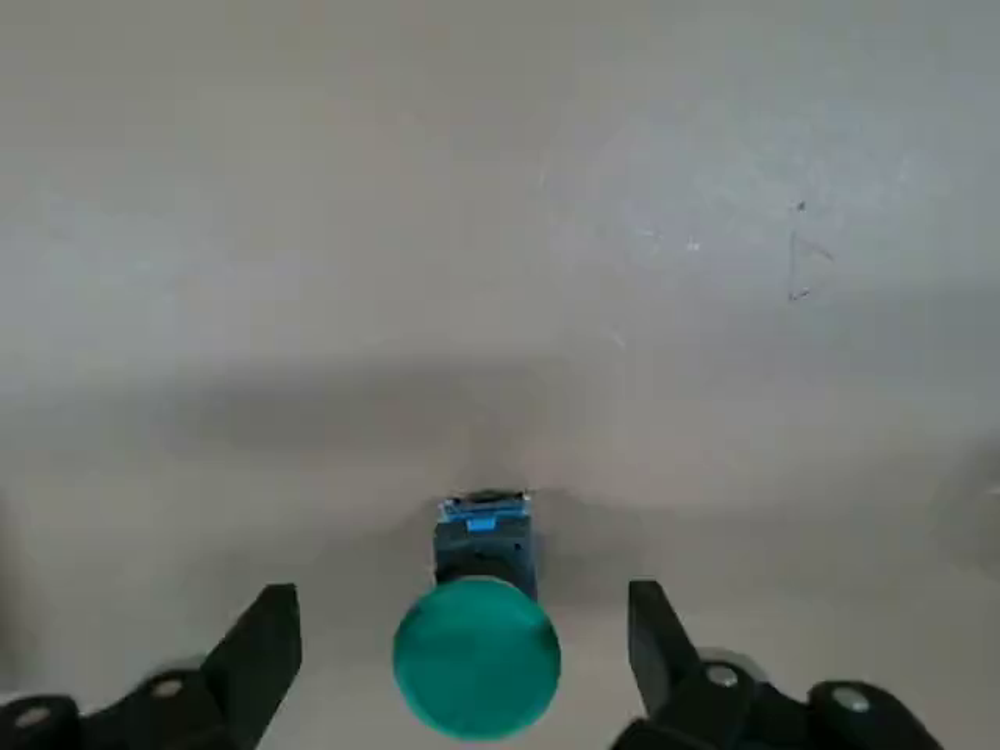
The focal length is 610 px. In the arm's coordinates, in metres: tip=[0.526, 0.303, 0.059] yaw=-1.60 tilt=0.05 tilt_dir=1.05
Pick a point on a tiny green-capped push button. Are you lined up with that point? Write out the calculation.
Tiny green-capped push button: pixel (477, 652)
Going straight down, the gripper lands at: (468, 589)
Gap right in the image ≈ 0.004 m
Gap up in the image ≈ -0.003 m
Image right, in the arm's axes = (cos(yaw), sin(yaw)) = (cos(-1.60), sin(-1.60)) = (-0.029, -1.000)
Image up, in the arm's axes = (-sin(yaw), cos(yaw)) = (1.000, -0.029)
Move = gap right × image right + gap up × image up = 0.004 × (-0.029, -1.000) + (-0.003) × (1.000, -0.029) = (-0.003, -0.004) m
Target = tip + move = (0.526, 0.303) + (-0.003, -0.004) = (0.523, 0.299) m
Distance to move = √((-0.003)² + (-0.004)²) = 0.005 m
Lined up (within 0.02 m)? 0.005 < 0.02, so yes
